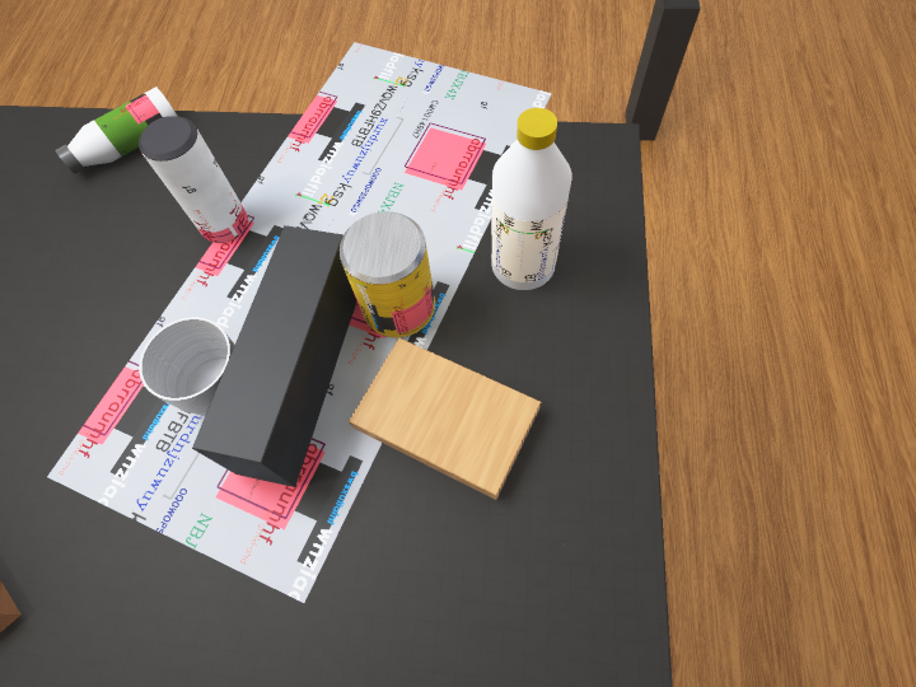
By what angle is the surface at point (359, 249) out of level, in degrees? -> 0
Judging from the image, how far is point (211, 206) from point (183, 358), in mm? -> 155
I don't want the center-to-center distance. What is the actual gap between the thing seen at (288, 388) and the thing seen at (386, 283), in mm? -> 7
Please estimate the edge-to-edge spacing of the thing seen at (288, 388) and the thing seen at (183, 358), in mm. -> 7
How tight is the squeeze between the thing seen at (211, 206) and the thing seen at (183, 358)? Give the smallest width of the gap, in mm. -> 131
